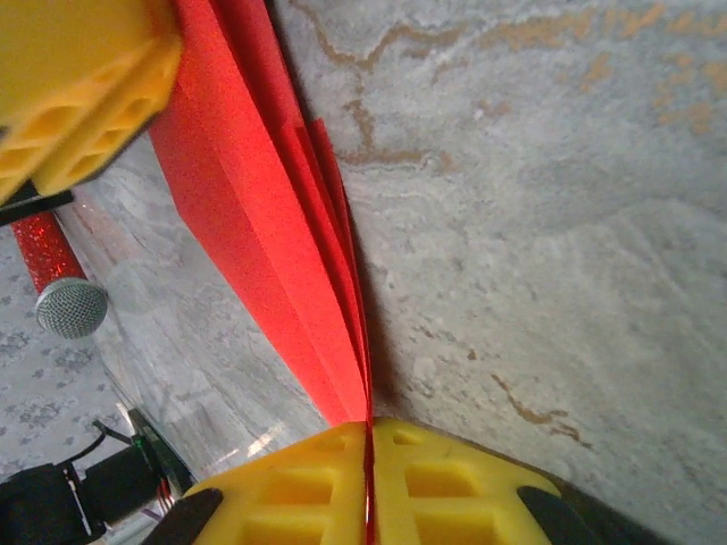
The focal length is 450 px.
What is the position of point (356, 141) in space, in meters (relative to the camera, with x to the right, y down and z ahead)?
(-0.002, -0.022, 0.076)

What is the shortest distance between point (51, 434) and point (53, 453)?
3.0 cm

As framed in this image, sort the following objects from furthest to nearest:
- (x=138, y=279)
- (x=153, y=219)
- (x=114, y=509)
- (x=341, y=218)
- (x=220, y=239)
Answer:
1. (x=114, y=509)
2. (x=138, y=279)
3. (x=153, y=219)
4. (x=220, y=239)
5. (x=341, y=218)

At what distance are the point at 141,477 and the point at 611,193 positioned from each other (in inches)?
19.70

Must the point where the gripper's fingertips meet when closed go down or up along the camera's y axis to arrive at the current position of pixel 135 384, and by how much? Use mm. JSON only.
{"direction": "down", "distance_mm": 77}

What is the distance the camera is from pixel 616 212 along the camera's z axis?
0.048m

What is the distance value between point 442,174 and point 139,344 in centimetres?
33.5

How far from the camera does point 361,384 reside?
0.094 m

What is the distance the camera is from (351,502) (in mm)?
61

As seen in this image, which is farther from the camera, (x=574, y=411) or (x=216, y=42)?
(x=216, y=42)

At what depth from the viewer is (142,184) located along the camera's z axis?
184 mm

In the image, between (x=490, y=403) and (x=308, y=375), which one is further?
(x=308, y=375)

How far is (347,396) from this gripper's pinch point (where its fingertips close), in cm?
1.2

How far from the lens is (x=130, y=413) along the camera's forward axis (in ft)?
1.724

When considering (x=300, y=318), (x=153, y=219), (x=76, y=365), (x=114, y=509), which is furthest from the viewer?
(x=76, y=365)

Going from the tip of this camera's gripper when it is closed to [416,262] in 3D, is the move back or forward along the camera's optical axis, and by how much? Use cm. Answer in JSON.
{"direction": "back", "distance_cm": 1.9}

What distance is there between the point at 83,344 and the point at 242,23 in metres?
0.747

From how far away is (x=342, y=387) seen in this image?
10.2cm

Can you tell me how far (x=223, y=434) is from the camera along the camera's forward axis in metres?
0.226

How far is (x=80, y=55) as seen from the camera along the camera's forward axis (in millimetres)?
82

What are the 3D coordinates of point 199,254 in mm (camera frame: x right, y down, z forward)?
(-59, -7, 159)

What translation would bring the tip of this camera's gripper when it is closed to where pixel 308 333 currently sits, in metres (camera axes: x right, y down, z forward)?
(-0.015, -0.021, 0.012)

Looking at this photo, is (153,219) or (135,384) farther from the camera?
(135,384)

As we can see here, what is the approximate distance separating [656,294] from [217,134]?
9.4 cm

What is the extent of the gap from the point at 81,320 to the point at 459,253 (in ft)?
1.240

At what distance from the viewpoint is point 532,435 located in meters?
0.068

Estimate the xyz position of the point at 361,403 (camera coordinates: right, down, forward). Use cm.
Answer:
(-0.1, 2.8, 9.7)
